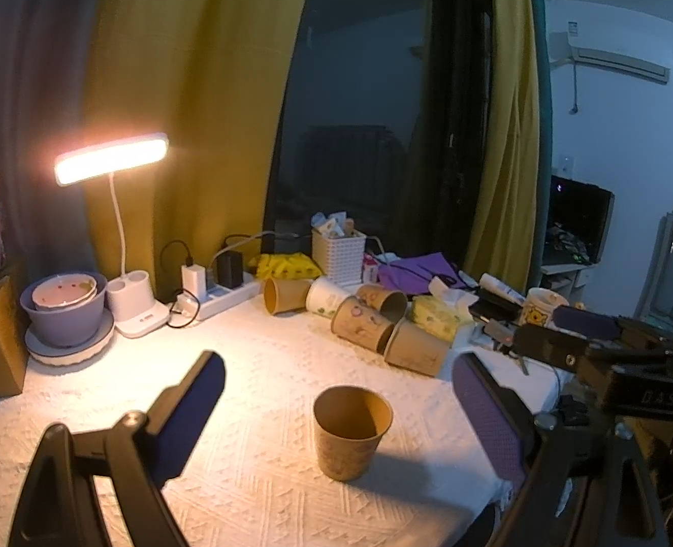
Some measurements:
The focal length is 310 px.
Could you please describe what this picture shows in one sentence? A lamp-lit table with a pale textured cloth holds several paper cups, bowls, a power strip and other small items, with dark gripper jaws in the foreground and curtains behind.
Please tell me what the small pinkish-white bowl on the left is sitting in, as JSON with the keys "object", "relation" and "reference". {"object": "small pinkish-white bowl", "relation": "in", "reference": "larger purple-grey bowl"}
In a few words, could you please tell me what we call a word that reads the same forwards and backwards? A palindrome
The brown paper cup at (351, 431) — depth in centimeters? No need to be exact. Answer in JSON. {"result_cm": 30}
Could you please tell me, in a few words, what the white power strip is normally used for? Powering several electrical devices
